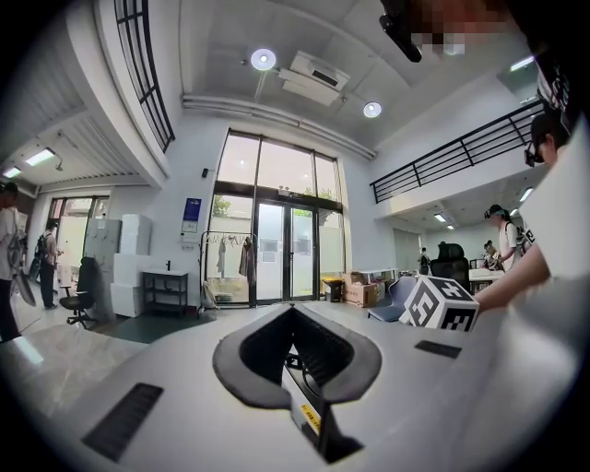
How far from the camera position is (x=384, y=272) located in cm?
349.3

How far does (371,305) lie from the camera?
8.516 ft

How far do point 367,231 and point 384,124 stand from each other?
361.7 centimetres

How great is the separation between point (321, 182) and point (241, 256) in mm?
2884

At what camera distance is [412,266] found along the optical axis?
15.284 ft

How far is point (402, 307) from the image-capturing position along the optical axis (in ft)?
4.069

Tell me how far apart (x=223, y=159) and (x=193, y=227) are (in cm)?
176.0

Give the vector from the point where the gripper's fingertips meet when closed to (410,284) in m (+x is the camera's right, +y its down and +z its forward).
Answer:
(1.322, 0.473, 1.122)

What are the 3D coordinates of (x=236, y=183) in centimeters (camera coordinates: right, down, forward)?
(-120.0, -117.2, 283.6)

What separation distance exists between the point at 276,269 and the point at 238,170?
2.421 meters

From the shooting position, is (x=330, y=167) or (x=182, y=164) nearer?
(x=182, y=164)

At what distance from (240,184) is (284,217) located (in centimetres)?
123.1

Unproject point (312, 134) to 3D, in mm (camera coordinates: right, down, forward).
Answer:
(587, -2922, 3397)

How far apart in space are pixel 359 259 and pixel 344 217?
1238 mm

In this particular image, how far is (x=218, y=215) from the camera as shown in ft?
8.781

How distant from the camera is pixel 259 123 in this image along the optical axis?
298.7 centimetres

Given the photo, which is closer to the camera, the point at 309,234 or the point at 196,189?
the point at 196,189

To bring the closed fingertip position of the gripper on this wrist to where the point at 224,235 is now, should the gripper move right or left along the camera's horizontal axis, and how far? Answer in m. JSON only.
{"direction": "left", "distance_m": 1.239}

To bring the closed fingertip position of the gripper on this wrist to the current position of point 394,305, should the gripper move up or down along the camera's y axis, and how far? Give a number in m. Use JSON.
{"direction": "down", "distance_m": 0.787}

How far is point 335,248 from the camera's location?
3.593m

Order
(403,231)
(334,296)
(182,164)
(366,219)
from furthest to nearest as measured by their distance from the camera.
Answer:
(403,231) > (366,219) > (334,296) > (182,164)

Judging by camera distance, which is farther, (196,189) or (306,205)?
(306,205)

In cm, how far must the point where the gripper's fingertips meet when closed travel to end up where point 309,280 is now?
328.4

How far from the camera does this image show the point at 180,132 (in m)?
2.270

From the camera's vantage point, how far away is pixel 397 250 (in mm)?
4326

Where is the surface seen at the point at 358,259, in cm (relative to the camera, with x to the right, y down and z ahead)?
(177.8, 59.4, 347.9)

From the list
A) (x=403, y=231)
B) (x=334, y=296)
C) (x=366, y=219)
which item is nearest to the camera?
(x=334, y=296)
